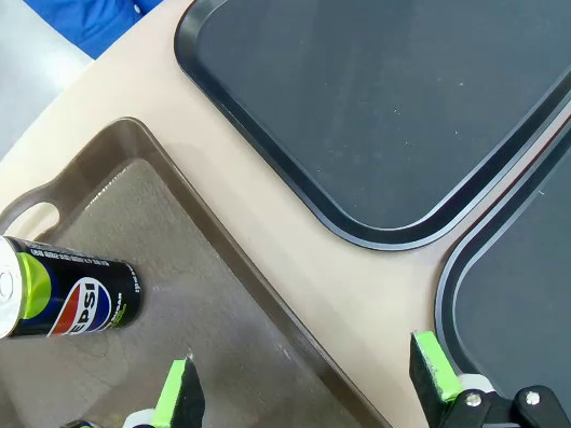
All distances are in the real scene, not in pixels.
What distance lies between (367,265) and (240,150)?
115mm

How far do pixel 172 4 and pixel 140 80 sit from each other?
8.0 centimetres

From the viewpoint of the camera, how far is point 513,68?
0.805ft

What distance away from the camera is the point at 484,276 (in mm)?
224

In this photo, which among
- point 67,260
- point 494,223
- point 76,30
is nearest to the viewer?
point 67,260

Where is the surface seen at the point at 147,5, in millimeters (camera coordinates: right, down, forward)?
(-148, -227, 364)

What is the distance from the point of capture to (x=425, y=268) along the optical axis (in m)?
0.233

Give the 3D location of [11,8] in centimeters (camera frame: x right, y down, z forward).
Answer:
(-117.6, -91.9, 121.8)

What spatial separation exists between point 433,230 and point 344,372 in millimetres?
105

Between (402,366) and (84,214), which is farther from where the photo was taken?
(84,214)

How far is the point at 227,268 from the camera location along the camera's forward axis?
0.249 metres

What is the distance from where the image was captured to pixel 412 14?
26.4cm

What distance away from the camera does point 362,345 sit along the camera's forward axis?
22.9 centimetres

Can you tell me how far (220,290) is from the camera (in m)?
0.246

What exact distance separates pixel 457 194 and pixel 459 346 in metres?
0.097

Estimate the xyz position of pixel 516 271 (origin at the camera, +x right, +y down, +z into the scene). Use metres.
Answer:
(0.150, 0.035, 0.221)

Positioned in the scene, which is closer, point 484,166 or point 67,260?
point 67,260

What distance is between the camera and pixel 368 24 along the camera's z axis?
0.267 meters

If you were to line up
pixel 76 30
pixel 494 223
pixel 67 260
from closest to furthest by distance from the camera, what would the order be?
pixel 67 260, pixel 494 223, pixel 76 30

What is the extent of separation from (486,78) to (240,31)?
0.616 ft

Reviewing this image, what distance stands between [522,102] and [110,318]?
1.048 feet

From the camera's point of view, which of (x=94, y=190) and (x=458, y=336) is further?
(x=94, y=190)

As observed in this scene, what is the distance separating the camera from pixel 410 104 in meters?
0.251
